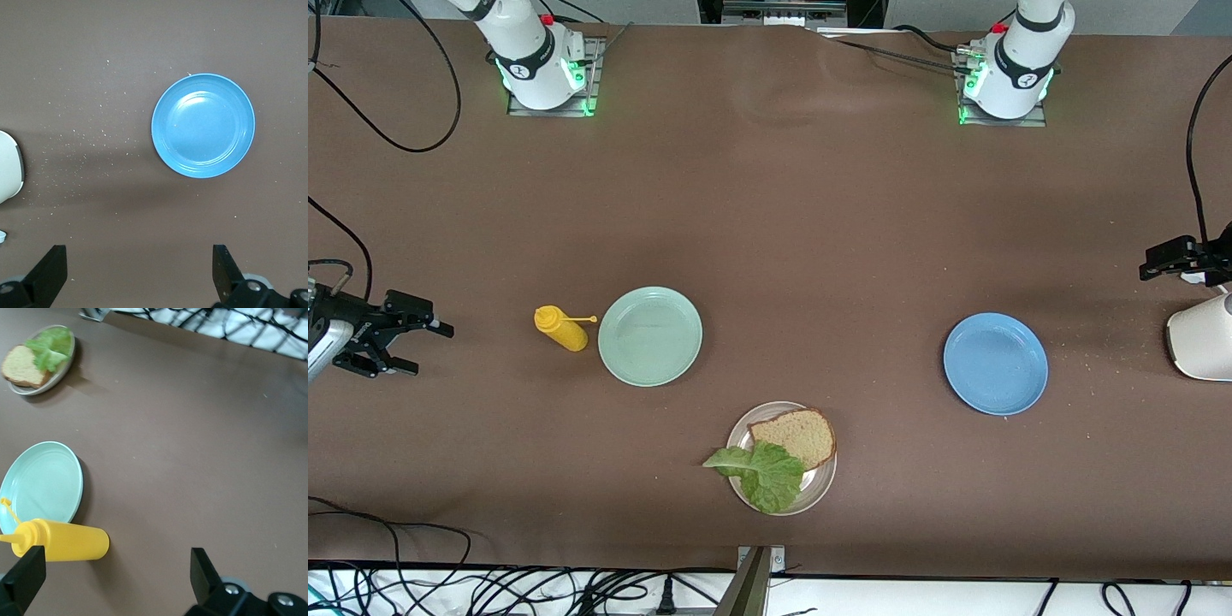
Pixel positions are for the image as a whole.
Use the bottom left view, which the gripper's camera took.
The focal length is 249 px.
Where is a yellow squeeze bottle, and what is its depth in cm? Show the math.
Location: (61, 542)
Edge pixels: (49, 561), (56, 522)
Apparent span = √((56 − 49)² + (561 − 522)²) = 40 px
Actual span ≈ 4.5 cm
Depth = focal length × actual span ÷ apparent span = 249 × 4.5 ÷ 40 = 28.0 cm
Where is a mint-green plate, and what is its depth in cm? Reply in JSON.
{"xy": [42, 484], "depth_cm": 47.7}
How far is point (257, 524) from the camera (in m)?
0.31
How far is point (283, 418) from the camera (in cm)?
34.1
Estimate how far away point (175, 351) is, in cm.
45.9
